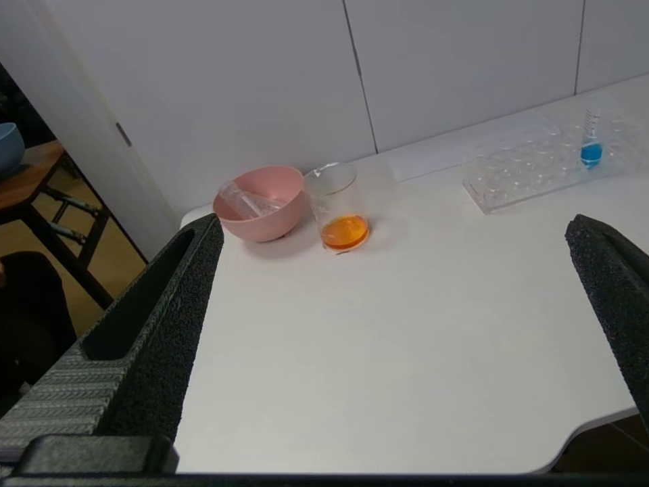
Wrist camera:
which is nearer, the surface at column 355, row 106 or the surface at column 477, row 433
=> the surface at column 477, row 433
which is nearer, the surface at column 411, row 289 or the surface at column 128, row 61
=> the surface at column 411, row 289
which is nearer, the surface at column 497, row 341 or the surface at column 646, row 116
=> the surface at column 497, row 341
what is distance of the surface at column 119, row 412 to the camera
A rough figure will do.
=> 3 inches
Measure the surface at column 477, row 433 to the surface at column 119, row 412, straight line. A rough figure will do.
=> 16 inches
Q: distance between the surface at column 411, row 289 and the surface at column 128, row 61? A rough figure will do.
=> 21 inches
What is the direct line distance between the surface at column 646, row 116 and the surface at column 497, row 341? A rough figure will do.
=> 20 inches
